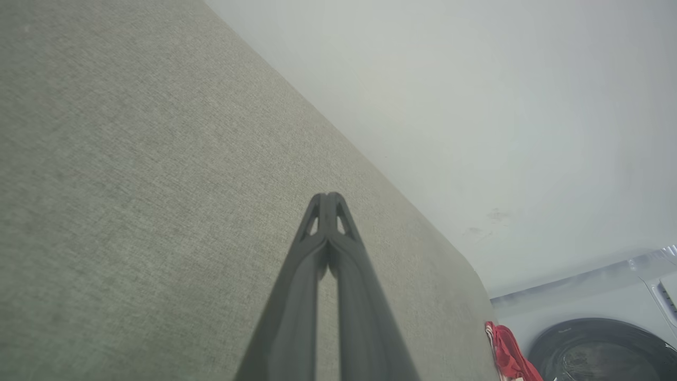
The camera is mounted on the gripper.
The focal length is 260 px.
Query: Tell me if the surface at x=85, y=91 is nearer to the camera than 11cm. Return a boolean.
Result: False
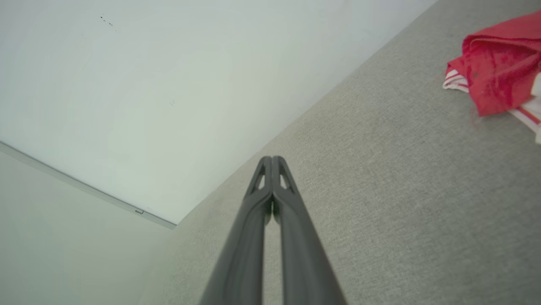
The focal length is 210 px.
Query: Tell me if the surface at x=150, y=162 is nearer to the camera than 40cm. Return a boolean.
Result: False
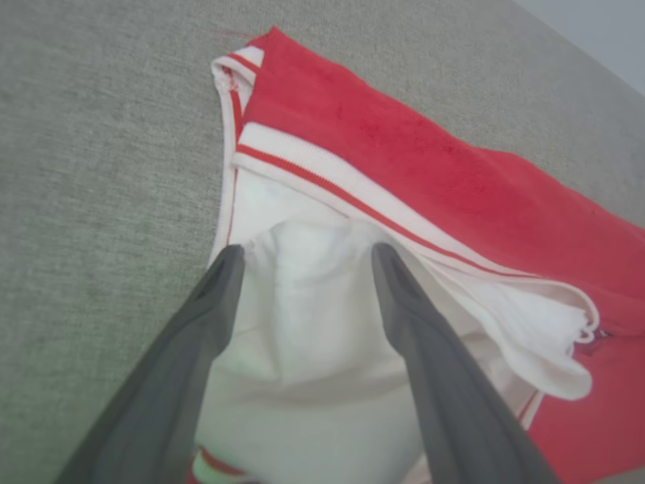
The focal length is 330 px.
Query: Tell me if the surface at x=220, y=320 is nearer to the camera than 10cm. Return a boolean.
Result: True
